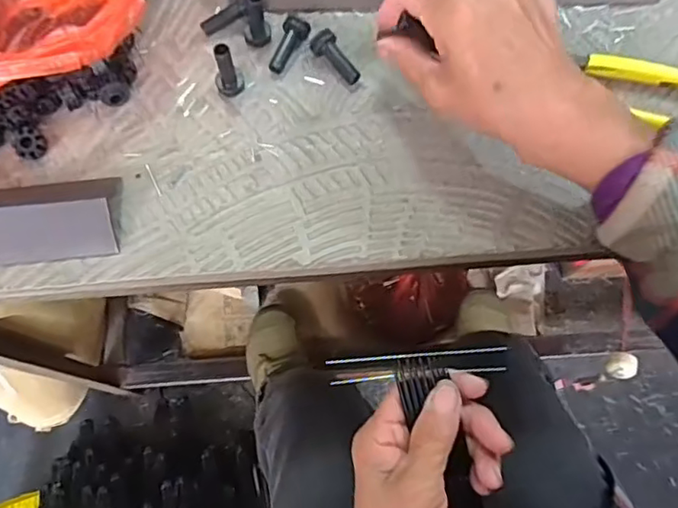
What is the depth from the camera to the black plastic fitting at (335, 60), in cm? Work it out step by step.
Edges: (316, 33), (352, 87)
Real size parallel to the image plane ≈ 4.2 cm
Apparent size = √((352 − 316)² + (87 − 33)²) = 65 px
Focal length ≈ 590 px
Distance = focal length × real size ÷ apparent size = 590 × 4.2 ÷ 65 = 38.1 cm
